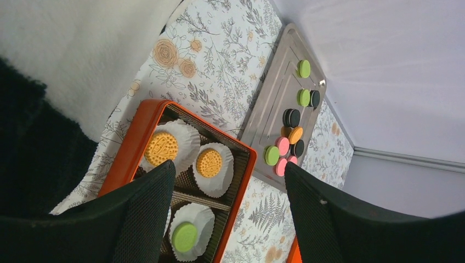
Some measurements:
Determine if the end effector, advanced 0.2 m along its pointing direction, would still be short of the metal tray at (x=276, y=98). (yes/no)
yes
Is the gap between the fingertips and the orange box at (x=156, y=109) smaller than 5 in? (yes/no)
no
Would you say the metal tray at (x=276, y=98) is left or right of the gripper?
right
